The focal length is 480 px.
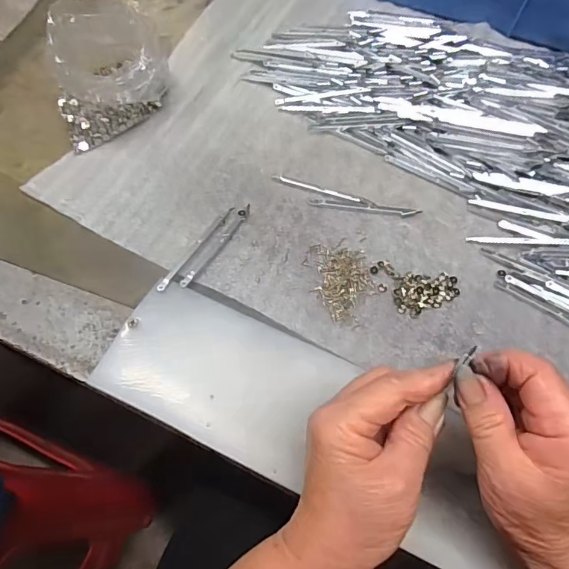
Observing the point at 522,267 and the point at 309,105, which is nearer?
the point at 522,267

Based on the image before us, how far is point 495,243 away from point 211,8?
1.215ft

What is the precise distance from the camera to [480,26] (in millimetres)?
501

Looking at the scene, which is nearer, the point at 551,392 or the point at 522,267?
the point at 551,392

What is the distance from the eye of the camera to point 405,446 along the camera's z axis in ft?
0.761

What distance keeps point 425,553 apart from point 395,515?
0.099 m

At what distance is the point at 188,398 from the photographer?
321mm

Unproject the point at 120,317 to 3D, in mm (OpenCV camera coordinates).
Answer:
(-122, 25, 353)

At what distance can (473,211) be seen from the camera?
414mm

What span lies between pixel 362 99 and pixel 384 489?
352 millimetres

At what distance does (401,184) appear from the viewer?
1.390ft

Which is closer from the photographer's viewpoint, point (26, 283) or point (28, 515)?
point (26, 283)

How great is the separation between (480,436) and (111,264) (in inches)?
11.04

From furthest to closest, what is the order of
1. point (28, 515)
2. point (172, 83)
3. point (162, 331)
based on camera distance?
point (28, 515), point (172, 83), point (162, 331)

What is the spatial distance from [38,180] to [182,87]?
0.158 meters

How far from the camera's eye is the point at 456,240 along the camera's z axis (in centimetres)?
40.0

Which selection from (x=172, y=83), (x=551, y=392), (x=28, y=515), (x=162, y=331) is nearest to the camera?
(x=551, y=392)

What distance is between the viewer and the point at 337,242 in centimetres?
39.4

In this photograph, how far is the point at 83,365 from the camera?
334 millimetres

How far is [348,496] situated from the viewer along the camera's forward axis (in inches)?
8.55

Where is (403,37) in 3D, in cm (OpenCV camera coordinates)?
(11.7, -24.3, 47.0)

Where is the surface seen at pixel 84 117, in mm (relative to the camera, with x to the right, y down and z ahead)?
(-175, -146, 410)

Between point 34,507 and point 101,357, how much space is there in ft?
1.526
